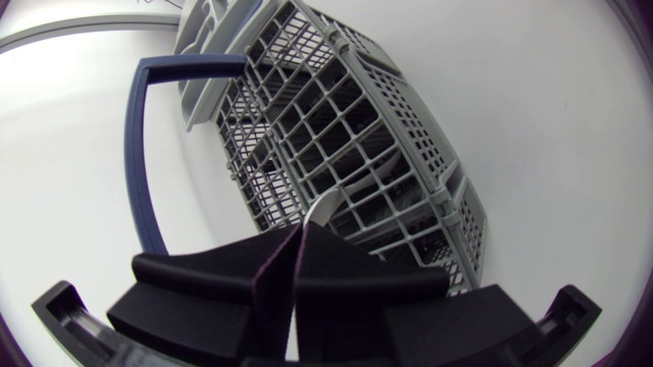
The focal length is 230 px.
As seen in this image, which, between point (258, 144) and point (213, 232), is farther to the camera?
point (213, 232)

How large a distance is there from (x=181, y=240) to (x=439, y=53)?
2.256 feet

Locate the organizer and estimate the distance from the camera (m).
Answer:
(209, 20), 0.370 m

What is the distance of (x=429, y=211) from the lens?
0.10m

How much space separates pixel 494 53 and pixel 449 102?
0.218 feet

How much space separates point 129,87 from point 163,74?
2.870 feet

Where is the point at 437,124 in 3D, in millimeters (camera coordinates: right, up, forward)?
(106, 37, 183)

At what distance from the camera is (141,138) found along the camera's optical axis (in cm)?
8.9

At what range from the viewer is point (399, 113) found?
0.418 ft

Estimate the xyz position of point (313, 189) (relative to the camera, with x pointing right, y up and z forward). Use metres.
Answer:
(-0.002, -0.014, 0.141)

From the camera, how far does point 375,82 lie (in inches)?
5.06

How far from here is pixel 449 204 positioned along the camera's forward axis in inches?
3.50

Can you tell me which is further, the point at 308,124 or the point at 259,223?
the point at 259,223

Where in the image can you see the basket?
(388,153)

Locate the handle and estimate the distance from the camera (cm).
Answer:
(136,133), 8.7 cm

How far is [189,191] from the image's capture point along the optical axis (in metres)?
0.64

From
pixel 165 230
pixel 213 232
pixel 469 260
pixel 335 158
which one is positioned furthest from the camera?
pixel 213 232

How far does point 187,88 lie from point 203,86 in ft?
0.13

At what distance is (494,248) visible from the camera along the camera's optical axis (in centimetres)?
16.3

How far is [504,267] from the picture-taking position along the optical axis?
15.4cm
